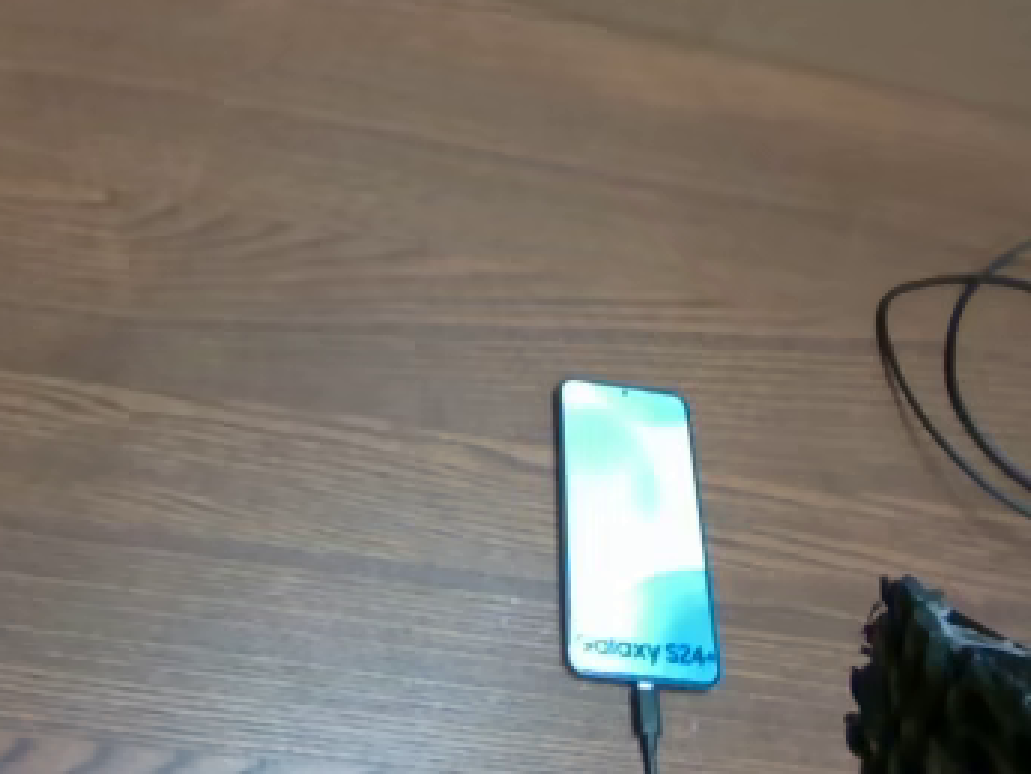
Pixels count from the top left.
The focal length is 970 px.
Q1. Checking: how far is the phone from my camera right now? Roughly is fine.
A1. around 47 cm

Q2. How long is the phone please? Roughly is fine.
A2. around 15 cm

